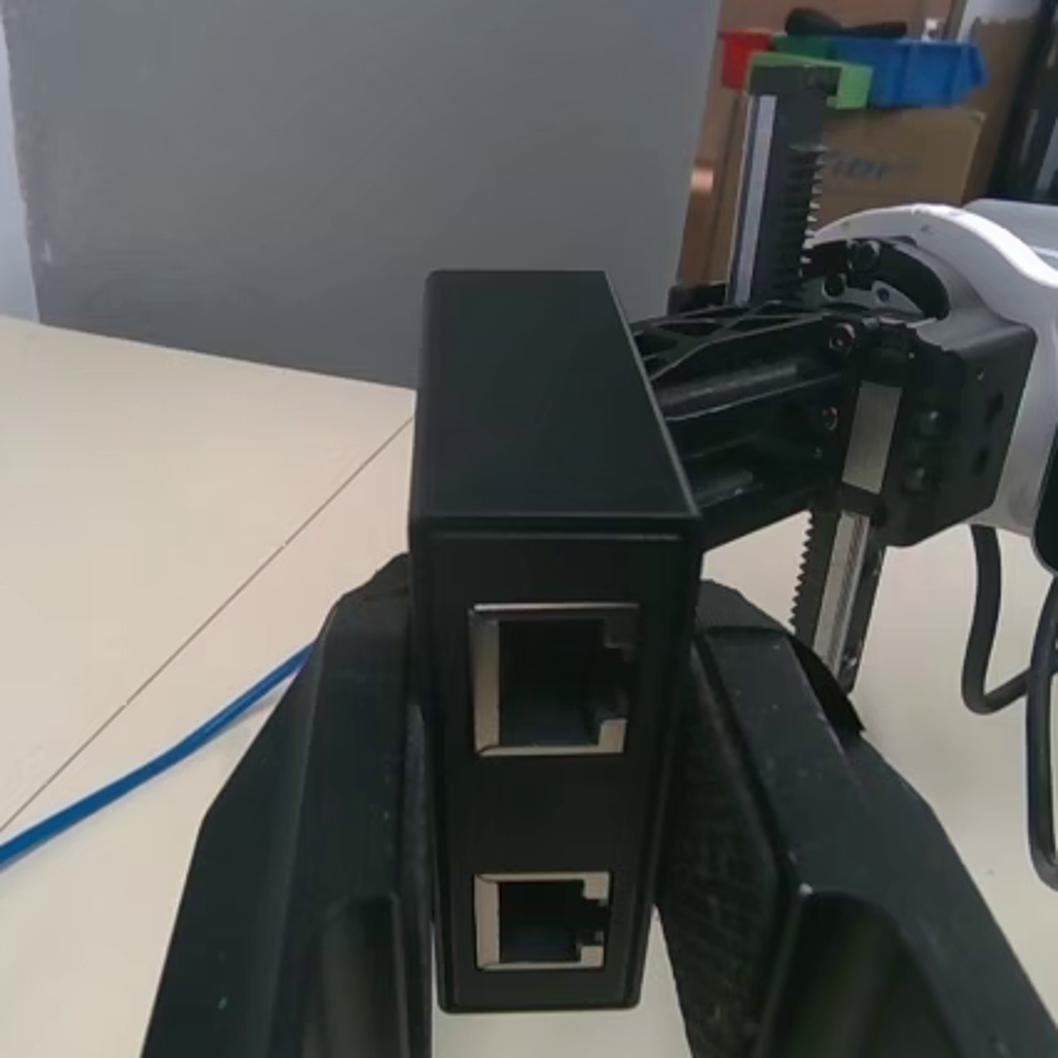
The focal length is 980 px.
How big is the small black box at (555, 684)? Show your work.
Actual span ≈ 7.4 cm
Edges: (555, 274), (555, 1007)
Span in the image = 1007 - 274 = 733 px
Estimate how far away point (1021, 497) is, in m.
0.173
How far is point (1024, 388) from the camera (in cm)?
16.9
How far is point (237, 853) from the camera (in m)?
0.062
